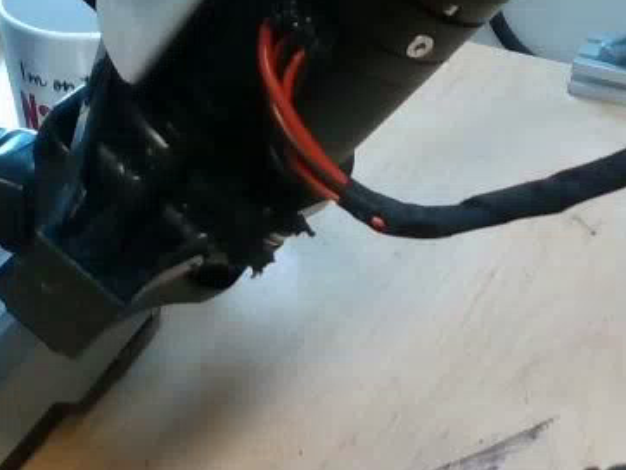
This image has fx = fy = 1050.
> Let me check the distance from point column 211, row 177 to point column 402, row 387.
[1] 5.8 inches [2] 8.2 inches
[2]
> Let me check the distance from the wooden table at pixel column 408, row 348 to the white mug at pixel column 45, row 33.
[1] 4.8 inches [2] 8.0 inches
[2]
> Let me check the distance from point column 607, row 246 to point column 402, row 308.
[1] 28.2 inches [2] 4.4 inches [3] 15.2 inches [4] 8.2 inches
[2]
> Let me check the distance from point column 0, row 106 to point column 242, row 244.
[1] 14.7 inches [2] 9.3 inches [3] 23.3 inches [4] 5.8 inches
[1]
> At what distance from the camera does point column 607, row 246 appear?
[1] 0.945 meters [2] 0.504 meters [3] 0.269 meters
[2]
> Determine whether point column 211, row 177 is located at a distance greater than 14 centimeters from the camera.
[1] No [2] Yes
[2]
